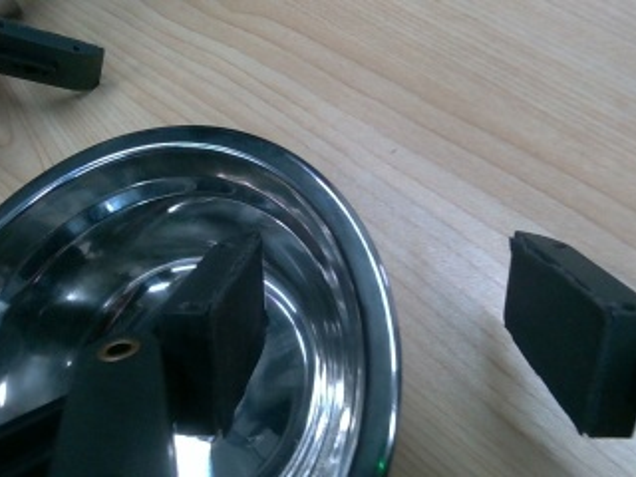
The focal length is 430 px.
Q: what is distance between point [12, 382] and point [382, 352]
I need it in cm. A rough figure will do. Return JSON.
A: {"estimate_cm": 11}
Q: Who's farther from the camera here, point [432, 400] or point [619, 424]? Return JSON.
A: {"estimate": "point [432, 400]"}
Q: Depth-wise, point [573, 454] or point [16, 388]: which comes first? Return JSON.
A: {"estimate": "point [573, 454]"}
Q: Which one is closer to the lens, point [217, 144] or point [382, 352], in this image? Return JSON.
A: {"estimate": "point [382, 352]"}
